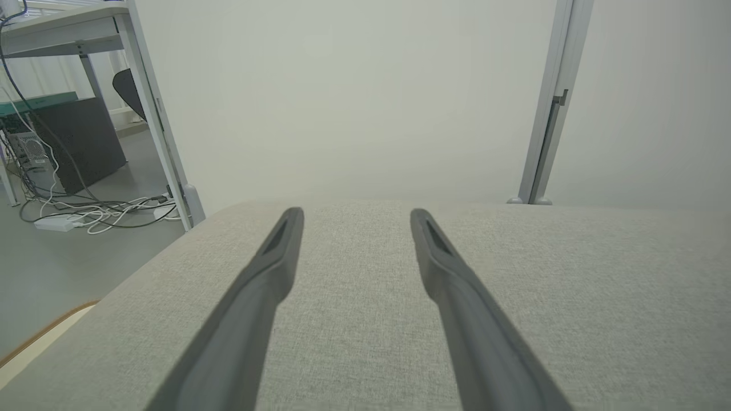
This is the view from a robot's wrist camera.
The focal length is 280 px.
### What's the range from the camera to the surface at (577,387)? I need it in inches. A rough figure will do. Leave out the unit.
7

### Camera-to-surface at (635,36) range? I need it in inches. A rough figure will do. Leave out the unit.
21

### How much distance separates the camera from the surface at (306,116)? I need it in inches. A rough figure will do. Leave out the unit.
30

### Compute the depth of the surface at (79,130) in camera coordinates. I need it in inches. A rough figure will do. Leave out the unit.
63

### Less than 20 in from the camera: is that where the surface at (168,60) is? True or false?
false

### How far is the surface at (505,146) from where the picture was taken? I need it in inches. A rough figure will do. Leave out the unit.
27

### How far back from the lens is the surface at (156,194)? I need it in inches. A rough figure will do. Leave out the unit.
58

